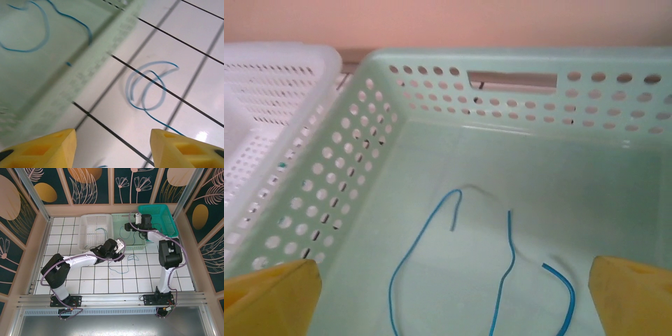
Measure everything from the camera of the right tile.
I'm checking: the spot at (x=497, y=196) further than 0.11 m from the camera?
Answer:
yep
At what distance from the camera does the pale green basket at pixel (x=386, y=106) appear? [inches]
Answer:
approx. 10.6 in
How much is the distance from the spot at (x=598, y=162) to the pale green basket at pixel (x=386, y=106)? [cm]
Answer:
approx. 19.5 cm
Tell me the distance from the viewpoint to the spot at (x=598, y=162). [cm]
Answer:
approx. 21.8 cm
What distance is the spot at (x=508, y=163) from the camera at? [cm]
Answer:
approx. 24.1 cm
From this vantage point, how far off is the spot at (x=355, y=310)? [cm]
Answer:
approx. 21.6 cm
